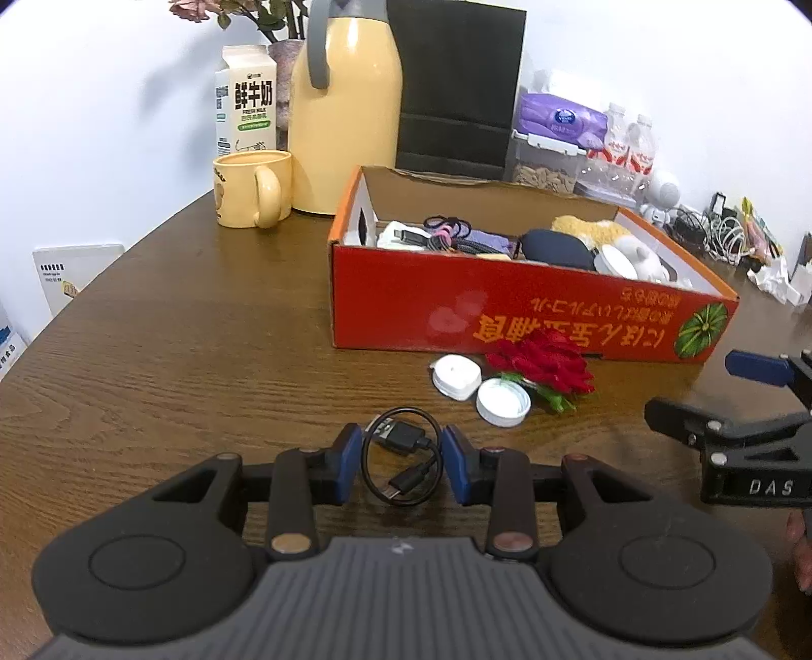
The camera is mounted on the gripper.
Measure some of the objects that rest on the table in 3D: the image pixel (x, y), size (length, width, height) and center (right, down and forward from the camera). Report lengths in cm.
- black USB connector: [401, 437]; [2.2, 1.2, 1.9]; [-0.3, 5.4, 17.1] cm

